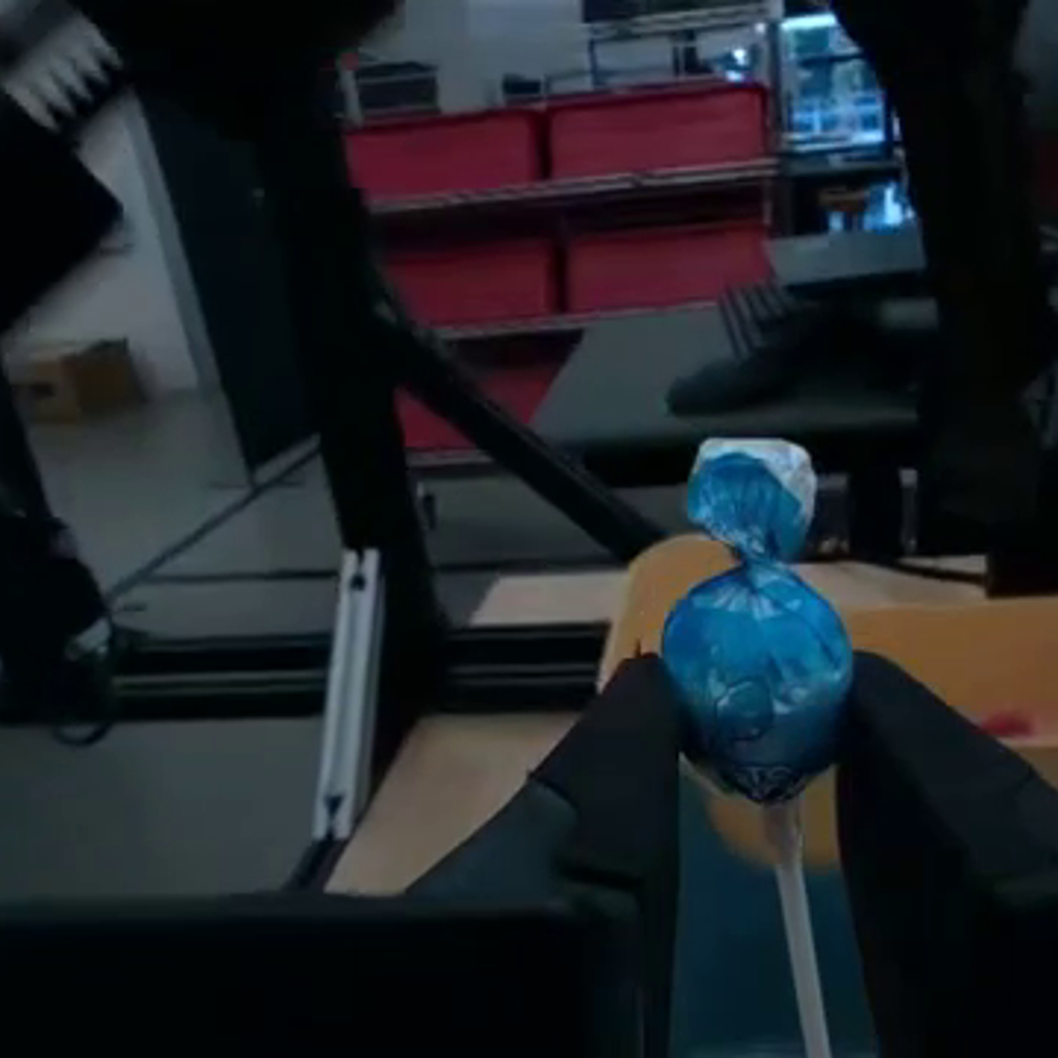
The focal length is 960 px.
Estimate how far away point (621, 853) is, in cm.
6.4
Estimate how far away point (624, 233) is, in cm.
241.2
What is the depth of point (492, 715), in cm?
55.8
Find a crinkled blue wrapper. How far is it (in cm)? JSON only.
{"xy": [753, 642], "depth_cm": 9.8}
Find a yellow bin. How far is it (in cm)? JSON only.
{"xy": [1035, 659], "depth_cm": 47.7}
